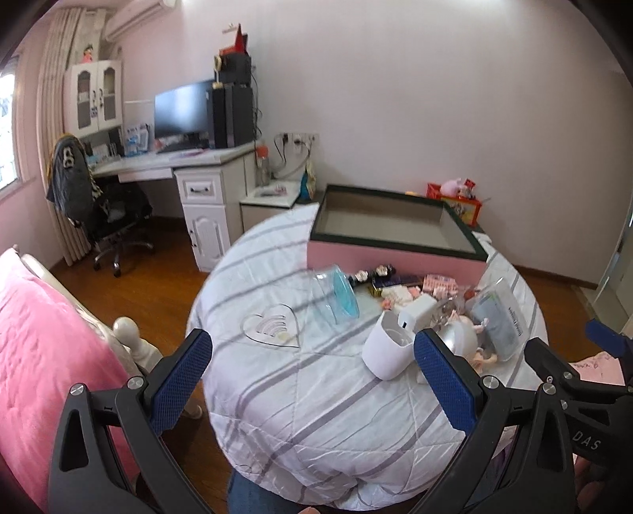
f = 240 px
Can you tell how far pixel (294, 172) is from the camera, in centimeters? 151.7 centimeters
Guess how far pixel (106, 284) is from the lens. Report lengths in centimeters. 125.6 centimeters
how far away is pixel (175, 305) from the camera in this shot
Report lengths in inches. 47.2 inches
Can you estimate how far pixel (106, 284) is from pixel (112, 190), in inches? 25.8 inches
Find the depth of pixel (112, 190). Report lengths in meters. 1.219 meters
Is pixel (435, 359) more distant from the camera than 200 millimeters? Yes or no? no
